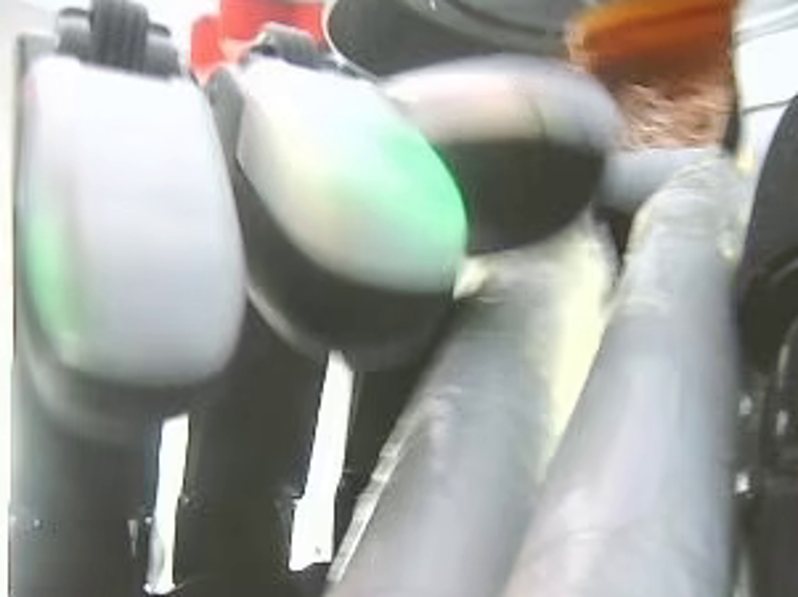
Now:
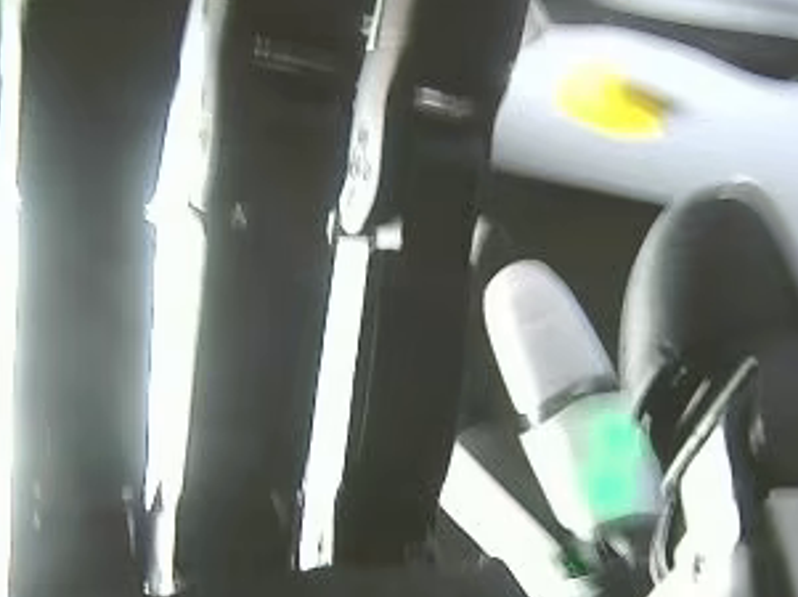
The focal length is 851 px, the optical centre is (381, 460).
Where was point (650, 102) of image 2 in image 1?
out of view
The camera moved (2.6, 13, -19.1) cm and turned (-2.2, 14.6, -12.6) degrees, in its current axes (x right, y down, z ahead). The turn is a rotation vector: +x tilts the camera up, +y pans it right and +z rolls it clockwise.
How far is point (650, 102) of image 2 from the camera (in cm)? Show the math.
In image 1: out of view, so can't triangulate
Depth by eye ≈ 51.7 cm
